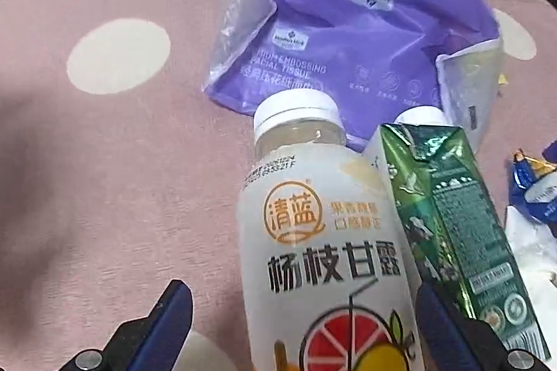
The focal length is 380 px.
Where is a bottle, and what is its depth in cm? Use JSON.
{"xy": [338, 369], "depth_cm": 10.1}
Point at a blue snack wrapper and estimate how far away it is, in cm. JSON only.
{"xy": [555, 190], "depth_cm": 17.2}
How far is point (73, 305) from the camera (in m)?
0.147
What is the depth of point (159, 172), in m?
0.183
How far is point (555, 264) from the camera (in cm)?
16.7
